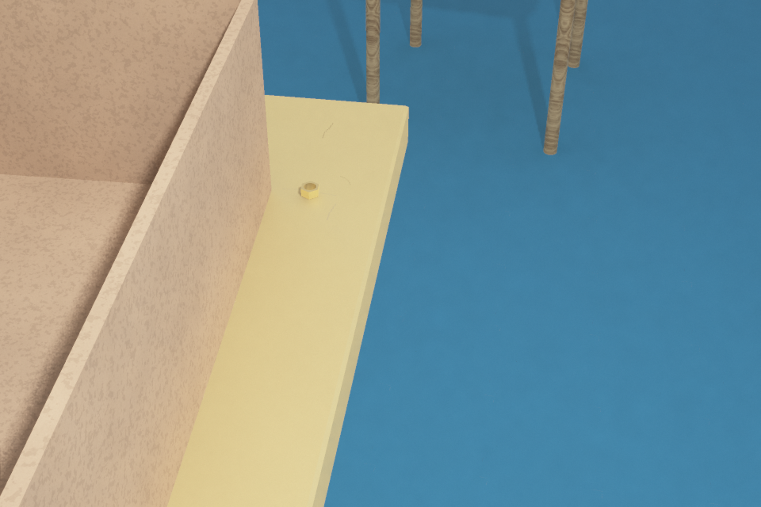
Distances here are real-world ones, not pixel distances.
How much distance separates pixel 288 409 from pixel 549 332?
134.8 cm

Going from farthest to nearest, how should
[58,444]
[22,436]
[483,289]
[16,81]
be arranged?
[483,289] > [16,81] > [22,436] > [58,444]

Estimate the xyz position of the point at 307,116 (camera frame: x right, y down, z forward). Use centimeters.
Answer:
(-4.6, -8.6, 67.1)

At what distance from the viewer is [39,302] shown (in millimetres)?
528

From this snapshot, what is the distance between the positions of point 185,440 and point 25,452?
0.517 feet

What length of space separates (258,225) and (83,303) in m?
0.103

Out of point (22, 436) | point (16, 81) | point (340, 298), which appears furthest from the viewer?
point (16, 81)

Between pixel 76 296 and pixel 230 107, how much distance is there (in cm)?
12.6

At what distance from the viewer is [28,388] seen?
48.2cm

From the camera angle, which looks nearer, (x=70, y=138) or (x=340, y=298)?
(x=340, y=298)

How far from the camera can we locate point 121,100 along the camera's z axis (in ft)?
1.884

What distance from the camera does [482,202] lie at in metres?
2.071

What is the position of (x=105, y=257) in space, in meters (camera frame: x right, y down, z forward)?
(-0.143, 0.002, 0.556)

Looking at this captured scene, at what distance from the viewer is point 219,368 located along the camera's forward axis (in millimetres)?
497

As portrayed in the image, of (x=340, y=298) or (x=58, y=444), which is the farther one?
(x=340, y=298)

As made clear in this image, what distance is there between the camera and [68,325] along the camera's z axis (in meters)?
0.515

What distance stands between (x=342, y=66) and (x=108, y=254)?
78.11 inches

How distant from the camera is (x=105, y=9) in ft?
1.776

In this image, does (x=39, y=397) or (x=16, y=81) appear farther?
(x=16, y=81)

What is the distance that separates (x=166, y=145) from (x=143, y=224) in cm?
21.4

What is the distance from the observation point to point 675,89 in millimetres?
2410

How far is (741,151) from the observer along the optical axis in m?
2.213

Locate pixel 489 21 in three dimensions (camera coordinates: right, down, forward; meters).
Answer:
(0.272, -0.579, 2.672)
